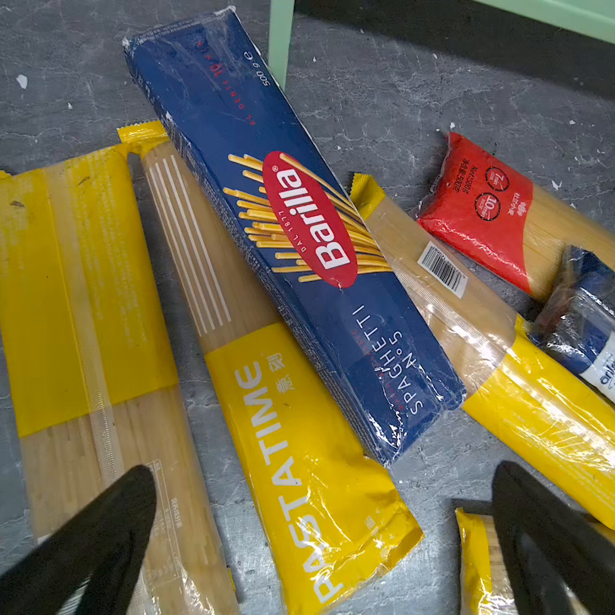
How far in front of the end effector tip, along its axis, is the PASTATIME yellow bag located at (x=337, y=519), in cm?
5.8 cm along the approach axis.
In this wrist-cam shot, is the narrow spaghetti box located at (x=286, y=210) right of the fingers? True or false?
False.
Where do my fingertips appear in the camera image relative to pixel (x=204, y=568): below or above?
The fingertips appear above pixel (x=204, y=568) in the camera image.
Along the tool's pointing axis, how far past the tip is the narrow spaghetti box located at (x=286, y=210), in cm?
Approximately 13.2 cm.
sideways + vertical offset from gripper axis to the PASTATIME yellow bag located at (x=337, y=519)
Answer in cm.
It's 0.8 cm right and 10.8 cm down in the gripper's frame.
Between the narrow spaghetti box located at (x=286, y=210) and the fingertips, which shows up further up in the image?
The narrow spaghetti box located at (x=286, y=210) is further up in the image.
